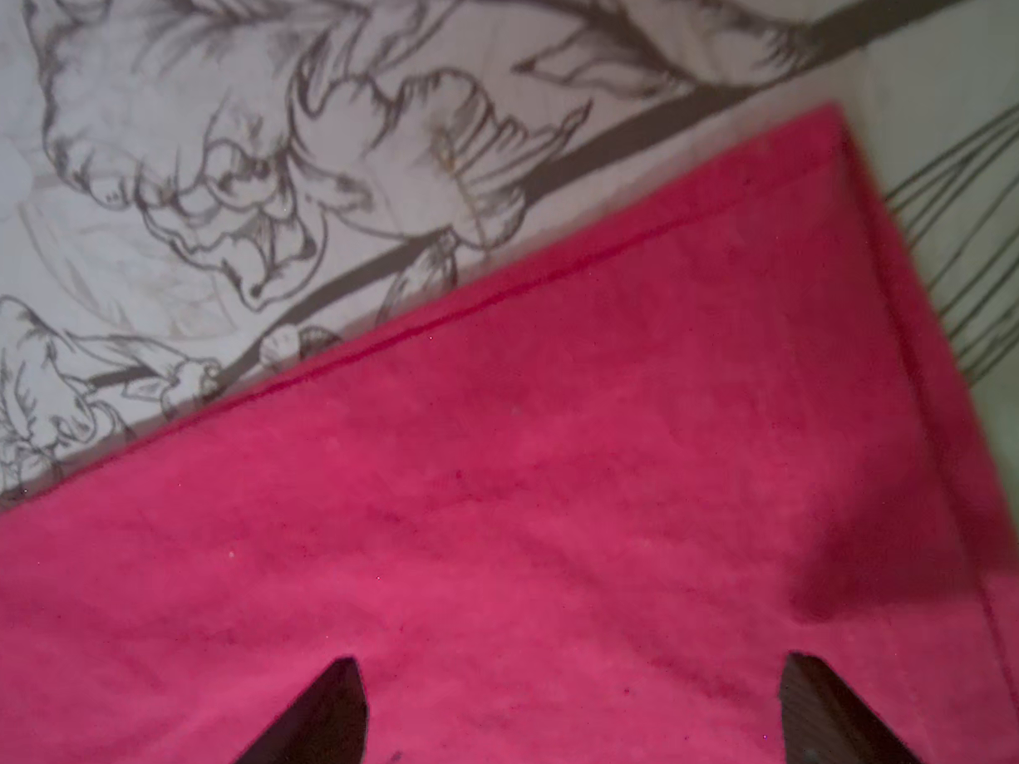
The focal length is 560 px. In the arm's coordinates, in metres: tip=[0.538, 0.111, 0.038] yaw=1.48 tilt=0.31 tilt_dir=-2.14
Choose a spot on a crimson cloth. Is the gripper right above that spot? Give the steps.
Crimson cloth: pixel (642, 470)
Where the gripper would land: (608, 603)
Offset right in the image ≈ 0.005 m
Offset up in the image ≈ 0.030 m
Image right, in the arm's axes = (cos(yaw), sin(yaw)) = (cos(1.48), sin(1.48)) = (0.091, 0.996)
Image up, in the arm's axes = (-sin(yaw), cos(yaw)) = (-0.996, 0.091)
Move = offset right * image right + offset up * image up = 0.005 * (0.091, 0.996) + 0.030 * (-0.996, 0.091) = (-0.029, 0.008) m
Goal = tip + move = (0.538, 0.111) + (-0.029, 0.008) = (0.509, 0.119) m
Length of the move = sqrt((-0.029)^2 + 0.008^2) = 0.030 m
Lined up (within 0.02 m)? 0.030 >= 0.02, so no
